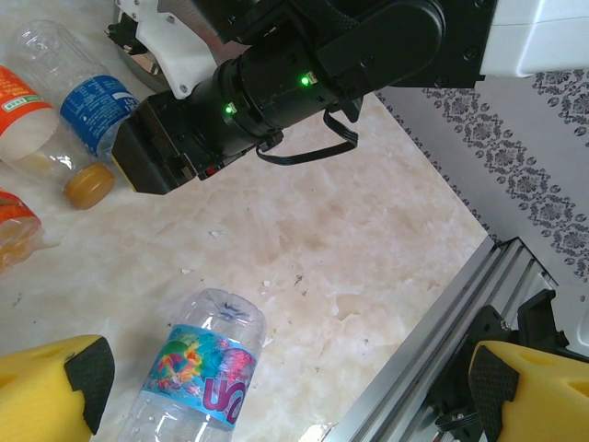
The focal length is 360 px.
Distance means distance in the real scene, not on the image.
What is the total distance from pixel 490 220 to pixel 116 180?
64.0 cm

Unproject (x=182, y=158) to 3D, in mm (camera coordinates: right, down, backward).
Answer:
(-73, -45, -250)

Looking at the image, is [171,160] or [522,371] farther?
[171,160]

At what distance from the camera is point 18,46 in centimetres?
32.1

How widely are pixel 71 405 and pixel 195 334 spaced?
0.172 m

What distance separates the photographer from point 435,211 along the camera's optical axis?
573 millimetres

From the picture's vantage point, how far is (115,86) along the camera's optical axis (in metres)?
0.316

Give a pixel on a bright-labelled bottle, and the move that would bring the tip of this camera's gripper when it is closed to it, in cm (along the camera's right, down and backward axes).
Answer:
(207,369), offset (-5.3, 6.0, -14.0)

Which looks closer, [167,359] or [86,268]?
[167,359]

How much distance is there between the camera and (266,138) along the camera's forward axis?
251mm

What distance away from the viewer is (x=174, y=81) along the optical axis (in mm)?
242

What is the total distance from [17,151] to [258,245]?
22.1 centimetres

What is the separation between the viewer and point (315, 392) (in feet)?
1.100

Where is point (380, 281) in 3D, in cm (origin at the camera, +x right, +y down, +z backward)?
(11.3, 7.0, -44.4)

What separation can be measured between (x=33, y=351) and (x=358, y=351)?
343 millimetres

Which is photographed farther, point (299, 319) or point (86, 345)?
point (299, 319)

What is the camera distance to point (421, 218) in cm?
54.5

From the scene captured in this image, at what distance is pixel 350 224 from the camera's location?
46.5 cm
